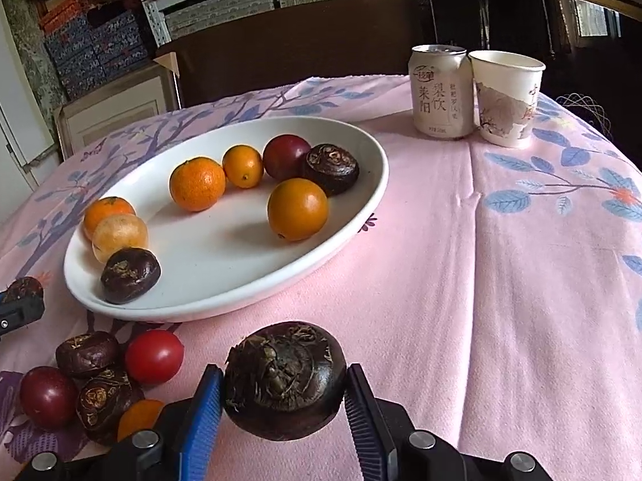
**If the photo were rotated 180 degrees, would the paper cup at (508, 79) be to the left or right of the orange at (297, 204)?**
Left

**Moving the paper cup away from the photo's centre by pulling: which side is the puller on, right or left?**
Right

